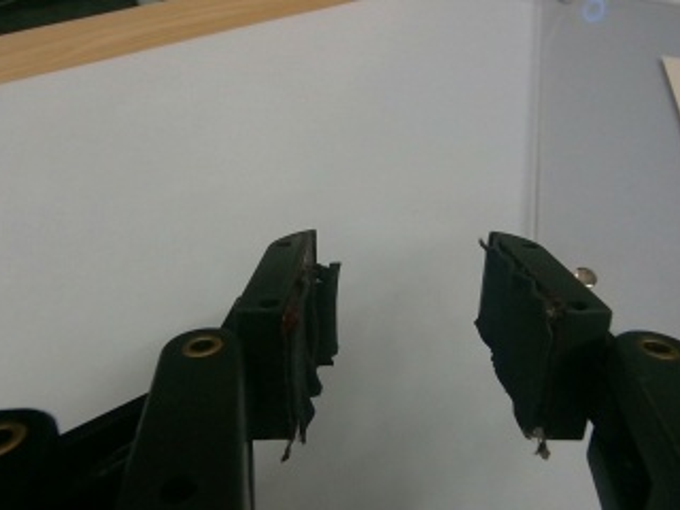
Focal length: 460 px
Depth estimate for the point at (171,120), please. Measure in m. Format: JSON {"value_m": 0.219}
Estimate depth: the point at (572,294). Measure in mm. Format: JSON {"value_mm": 76}
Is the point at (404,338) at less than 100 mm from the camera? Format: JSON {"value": false}
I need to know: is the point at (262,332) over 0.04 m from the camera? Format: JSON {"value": true}
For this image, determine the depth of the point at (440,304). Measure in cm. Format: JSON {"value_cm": 16.5}
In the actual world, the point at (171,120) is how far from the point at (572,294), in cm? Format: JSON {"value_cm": 19.8}
